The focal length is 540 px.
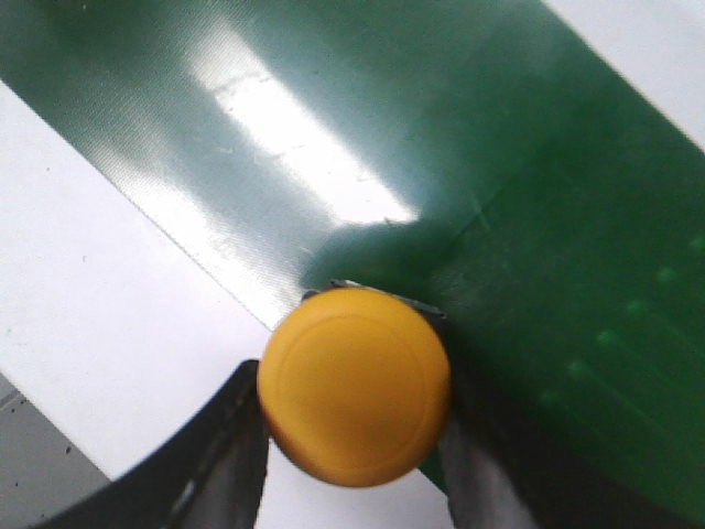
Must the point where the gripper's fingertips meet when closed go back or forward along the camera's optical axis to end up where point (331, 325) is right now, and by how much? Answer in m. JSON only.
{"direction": "back", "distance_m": 0.018}

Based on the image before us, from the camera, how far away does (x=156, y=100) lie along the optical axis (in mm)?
204

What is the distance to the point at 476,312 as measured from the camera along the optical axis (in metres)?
0.195

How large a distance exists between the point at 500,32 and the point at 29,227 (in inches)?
9.62

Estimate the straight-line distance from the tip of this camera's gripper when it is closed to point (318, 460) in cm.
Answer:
2.3

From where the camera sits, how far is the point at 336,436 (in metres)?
0.094

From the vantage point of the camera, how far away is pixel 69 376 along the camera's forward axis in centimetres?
28.3

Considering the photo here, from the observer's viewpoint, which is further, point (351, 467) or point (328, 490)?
point (328, 490)

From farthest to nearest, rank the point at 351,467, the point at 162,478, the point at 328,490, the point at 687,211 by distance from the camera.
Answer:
the point at 328,490, the point at 687,211, the point at 351,467, the point at 162,478

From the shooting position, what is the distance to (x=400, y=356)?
9.7 cm

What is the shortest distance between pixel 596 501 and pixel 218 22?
0.195m

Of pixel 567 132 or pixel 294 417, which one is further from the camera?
pixel 567 132

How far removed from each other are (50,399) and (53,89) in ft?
0.538

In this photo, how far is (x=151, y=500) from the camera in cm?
6.6

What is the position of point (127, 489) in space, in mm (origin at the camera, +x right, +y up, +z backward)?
(-28, -30, -69)

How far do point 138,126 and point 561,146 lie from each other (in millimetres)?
154

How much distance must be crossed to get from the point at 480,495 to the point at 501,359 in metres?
0.116

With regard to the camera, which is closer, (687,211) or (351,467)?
(351,467)

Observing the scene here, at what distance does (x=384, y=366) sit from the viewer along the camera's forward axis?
0.097 m

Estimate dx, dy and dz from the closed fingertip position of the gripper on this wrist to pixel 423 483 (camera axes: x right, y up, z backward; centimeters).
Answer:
(3.4, -8.3, -15.4)

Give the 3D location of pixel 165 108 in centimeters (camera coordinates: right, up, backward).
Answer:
(-6.8, 5.4, -20.4)

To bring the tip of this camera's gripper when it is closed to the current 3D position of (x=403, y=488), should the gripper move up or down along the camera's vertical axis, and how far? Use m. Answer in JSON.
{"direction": "down", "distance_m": 0.086}

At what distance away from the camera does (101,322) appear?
0.922 feet

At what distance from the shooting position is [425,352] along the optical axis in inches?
3.90

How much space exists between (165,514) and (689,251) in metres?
0.189

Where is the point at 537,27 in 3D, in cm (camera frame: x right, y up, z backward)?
(6.6, 7.8, -19.1)

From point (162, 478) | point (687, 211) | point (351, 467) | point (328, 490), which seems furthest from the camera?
point (328, 490)
